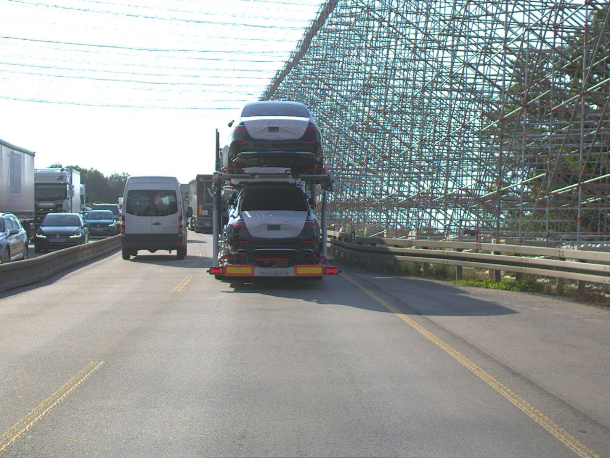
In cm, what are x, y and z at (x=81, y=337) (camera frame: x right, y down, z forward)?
(-267, 129, 1562)

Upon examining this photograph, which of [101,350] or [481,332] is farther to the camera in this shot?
[481,332]

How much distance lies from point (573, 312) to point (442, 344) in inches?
221

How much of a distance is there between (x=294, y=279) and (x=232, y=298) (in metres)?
3.88

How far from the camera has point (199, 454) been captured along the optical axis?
8.27m

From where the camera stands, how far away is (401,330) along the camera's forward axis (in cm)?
1688

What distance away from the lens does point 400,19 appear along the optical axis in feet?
195

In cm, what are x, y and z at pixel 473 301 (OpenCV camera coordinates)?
(285, 122, 2218)

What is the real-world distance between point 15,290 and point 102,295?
6.77 feet

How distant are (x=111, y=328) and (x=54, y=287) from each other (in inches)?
390

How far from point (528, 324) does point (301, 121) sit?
861cm

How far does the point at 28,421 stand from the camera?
9390mm

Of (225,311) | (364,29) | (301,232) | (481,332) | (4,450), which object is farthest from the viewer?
(364,29)

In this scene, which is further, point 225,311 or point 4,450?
point 225,311

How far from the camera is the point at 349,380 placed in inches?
470

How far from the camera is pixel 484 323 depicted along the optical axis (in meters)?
18.0

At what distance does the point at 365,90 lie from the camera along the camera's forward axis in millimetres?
72798

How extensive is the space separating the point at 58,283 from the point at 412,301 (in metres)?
8.73

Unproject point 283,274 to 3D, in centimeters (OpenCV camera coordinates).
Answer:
(-42, 88, 2530)

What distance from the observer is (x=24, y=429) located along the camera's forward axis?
29.8 feet

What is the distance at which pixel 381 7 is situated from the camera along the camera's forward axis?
67.7 meters

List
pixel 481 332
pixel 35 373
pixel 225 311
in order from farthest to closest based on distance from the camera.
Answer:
pixel 225 311, pixel 481 332, pixel 35 373
